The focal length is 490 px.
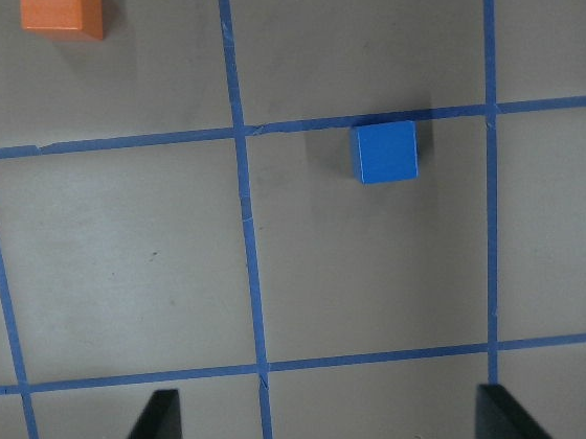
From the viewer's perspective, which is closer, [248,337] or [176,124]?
[176,124]

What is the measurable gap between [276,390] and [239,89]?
11.95 inches

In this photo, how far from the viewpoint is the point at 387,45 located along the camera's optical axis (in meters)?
0.445

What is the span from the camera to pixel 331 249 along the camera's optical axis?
0.477 meters

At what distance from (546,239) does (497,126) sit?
0.123 meters

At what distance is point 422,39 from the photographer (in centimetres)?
44.5

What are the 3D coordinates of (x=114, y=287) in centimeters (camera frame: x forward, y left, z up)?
(47.8, 17.6, -6.8)

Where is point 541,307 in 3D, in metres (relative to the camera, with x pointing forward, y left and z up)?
(0.493, -0.251, -0.090)

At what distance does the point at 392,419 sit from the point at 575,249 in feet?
0.830

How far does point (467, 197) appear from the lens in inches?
18.55

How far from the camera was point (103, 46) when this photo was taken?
0.438 m

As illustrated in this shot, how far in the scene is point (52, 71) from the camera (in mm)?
441

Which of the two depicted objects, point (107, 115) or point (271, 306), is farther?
point (271, 306)

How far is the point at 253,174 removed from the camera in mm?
462

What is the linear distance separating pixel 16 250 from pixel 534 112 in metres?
0.512

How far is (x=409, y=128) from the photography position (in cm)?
40.9

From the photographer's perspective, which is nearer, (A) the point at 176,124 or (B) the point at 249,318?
(A) the point at 176,124

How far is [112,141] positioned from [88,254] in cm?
11.3

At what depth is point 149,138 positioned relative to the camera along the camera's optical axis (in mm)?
454

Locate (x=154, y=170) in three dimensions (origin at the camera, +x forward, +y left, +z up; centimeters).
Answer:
(45.9, 13.1, 4.6)

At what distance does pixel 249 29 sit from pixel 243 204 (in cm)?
15.9
